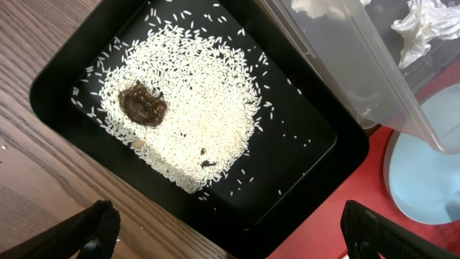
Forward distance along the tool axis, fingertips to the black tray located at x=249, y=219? 13.6 centimetres.
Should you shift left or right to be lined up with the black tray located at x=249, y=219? Right.
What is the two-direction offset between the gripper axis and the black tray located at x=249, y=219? Right 2.4 centimetres, then down 14.9 centimetres.
